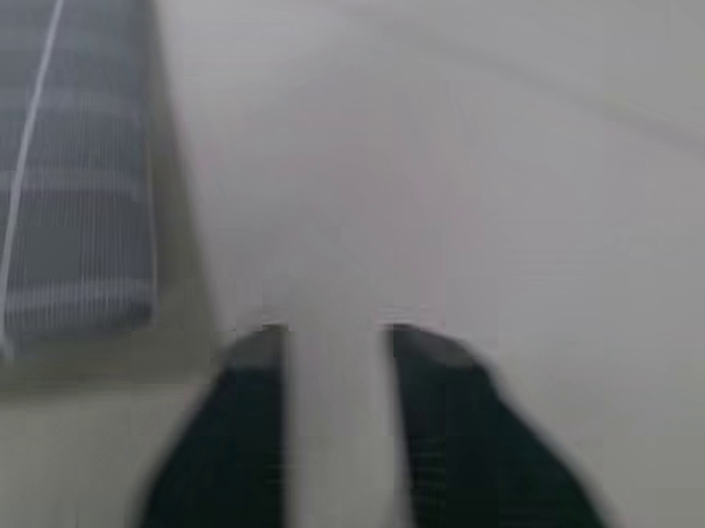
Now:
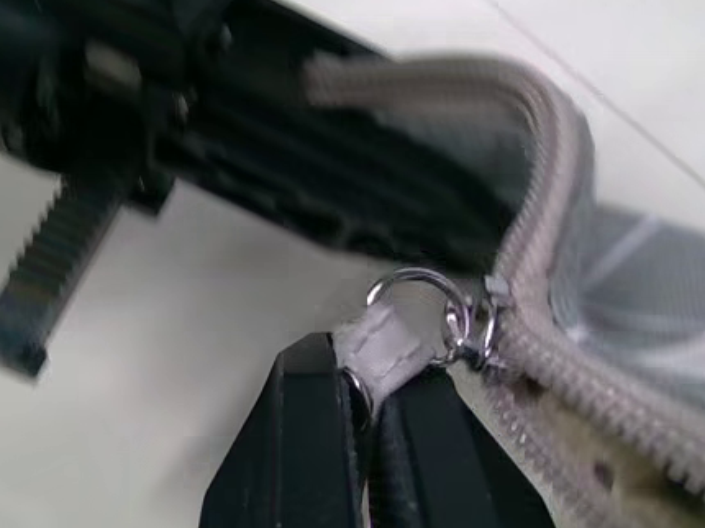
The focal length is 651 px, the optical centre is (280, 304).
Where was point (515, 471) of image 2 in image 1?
on the gripper
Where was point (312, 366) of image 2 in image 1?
on the gripper
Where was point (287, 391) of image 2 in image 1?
on the gripper
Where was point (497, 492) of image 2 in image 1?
on the gripper
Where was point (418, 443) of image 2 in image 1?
on the gripper
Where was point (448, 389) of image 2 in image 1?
on the gripper
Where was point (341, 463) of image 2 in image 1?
on the gripper
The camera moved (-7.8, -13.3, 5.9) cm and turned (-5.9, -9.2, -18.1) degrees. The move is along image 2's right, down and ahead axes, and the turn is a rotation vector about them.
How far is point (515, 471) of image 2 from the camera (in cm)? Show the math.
Same point in image 1: it moves with the camera, so can't triangulate
Depth by eye ≈ 6.6 cm
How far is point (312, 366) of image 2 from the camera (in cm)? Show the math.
Same point in image 1: it moves with the camera, so can't triangulate
Depth by eye ≈ 7.7 cm
